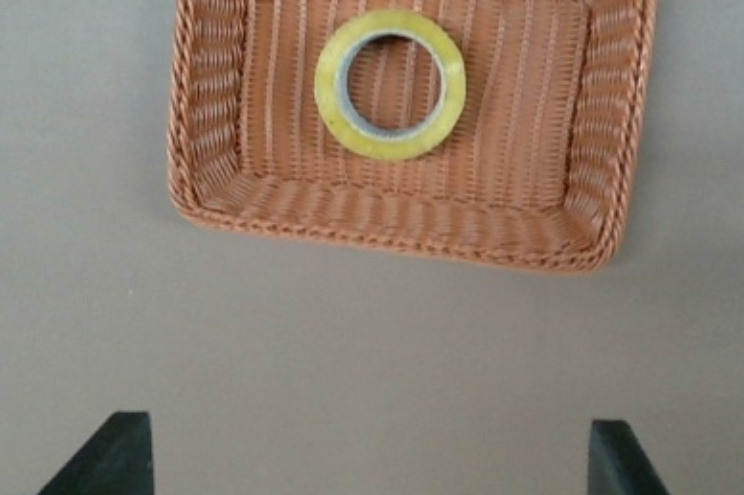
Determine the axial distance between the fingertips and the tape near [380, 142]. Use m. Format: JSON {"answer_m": 0.400}
